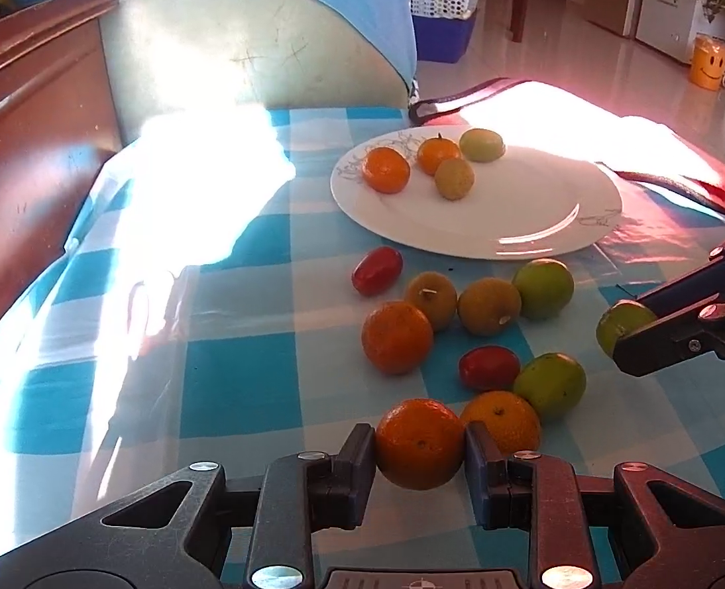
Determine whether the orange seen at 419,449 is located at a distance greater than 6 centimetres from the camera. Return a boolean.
True
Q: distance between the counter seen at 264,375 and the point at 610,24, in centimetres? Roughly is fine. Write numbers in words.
Three hundred forty-three centimetres.
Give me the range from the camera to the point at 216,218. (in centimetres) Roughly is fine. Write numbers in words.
Thirty-three centimetres.
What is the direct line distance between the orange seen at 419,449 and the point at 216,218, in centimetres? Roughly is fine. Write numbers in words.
Twenty-five centimetres.
